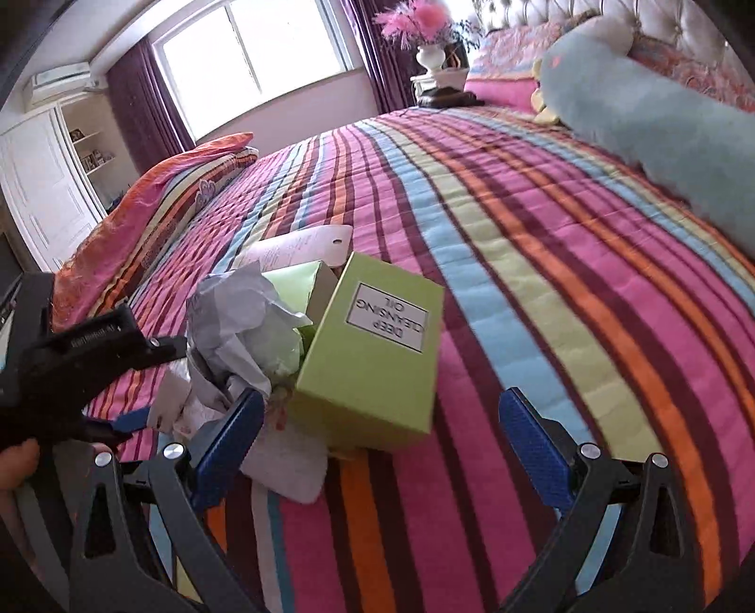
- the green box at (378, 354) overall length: 4 inches
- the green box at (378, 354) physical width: 2 inches
